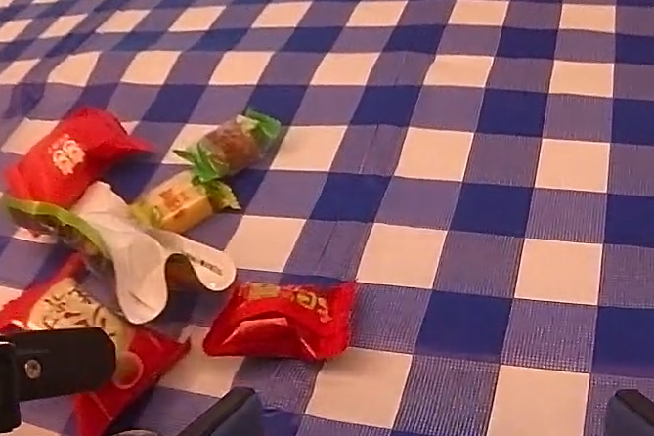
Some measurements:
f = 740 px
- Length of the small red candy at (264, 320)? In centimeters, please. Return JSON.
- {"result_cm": 4.4}
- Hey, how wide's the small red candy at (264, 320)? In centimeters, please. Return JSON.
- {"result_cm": 2.3}
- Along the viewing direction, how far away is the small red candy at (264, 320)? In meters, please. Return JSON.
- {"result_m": 0.228}
